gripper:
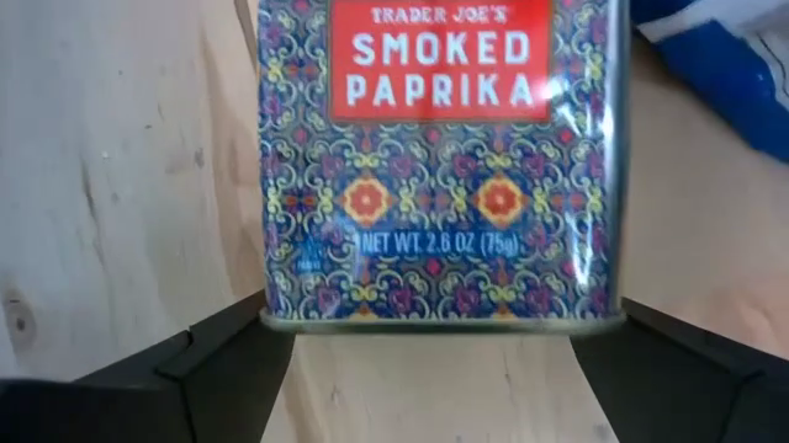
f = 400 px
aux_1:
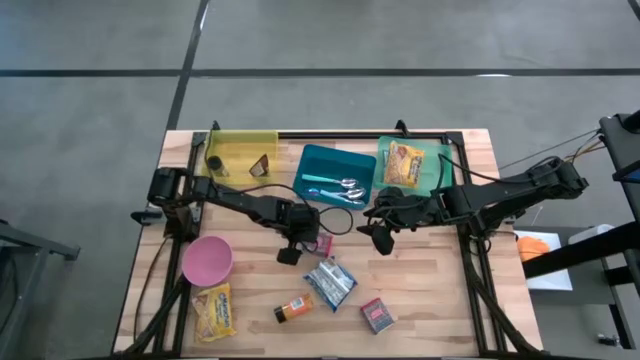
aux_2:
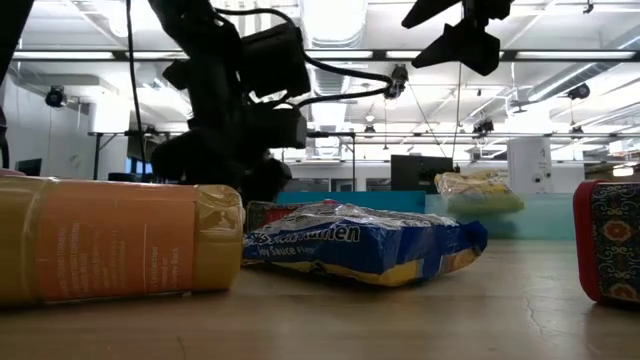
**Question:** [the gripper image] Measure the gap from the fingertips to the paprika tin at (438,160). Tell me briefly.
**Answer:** The gap is 54 millimeters.

